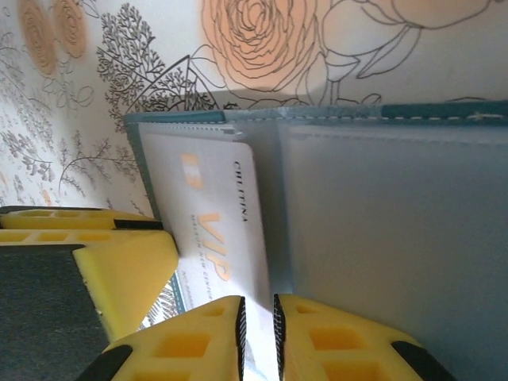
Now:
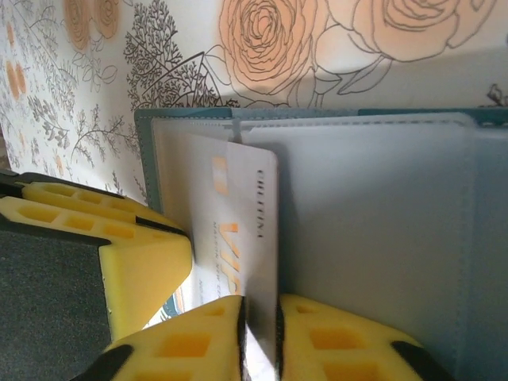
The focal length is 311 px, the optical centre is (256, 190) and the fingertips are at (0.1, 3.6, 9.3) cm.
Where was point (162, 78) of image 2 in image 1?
[145, 92]
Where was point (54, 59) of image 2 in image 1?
[22, 90]
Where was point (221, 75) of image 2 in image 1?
[212, 77]
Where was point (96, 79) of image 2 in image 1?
[71, 104]
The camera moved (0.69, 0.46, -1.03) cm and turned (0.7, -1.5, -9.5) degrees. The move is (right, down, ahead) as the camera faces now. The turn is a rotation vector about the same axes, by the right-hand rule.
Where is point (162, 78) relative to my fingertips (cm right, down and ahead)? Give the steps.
In image 1: (145, 92)
Lens distortion: small
Without the rotation = (145, 92) rotated by (-0.7, 1.5, 9.5) degrees = (172, 81)
Shift in x = 172 − 162 = 10 px
Pixels from centre = 172 − 256 = -84 px
Depth = (focal length × move right − pixels from centre × move ahead) / shift = (311 × 0.69 − (-84) × (-1.03)) / 10 = (214.59 − 86.52) / 10 = 128.07 / 10 = 12.8 cm
Right of the camera = (x − centre x) × depth / focal length = (162 − 256) × 12.8 / 311 = -3.9 cm
Down from the camera = (y − centre y) × depth / focal length = (78 − 190) × 12.8 / 311 = -4.6 cm
Offset = (right, down, depth) − fingertips = (-3.9, -4.6, 12.8) − (0.1, 3.6, 9.3) = (-4.0, -8.2, 3.5) cm
Between the fingers? no
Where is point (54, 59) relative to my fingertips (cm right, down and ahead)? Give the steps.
In image 1: (22, 90)
Lens distortion: small
Without the rotation = (22, 90) rotated by (-0.7, 1.5, 9.5) degrees = (54, 60)
Shift in y = 60 − 59 = 1 px, too small to triangulate
Depth by eye ≈ 21.7 cm
Right of the camera ≈ -14.3 cm
Down from the camera ≈ -9.2 cm
Offset = (right, down, depth) − fingertips = (-14.3, -9.2, 21.7) − (0.1, 3.6, 9.3) = (-14.4, -12.8, 12.4) cm
Between the fingers? no
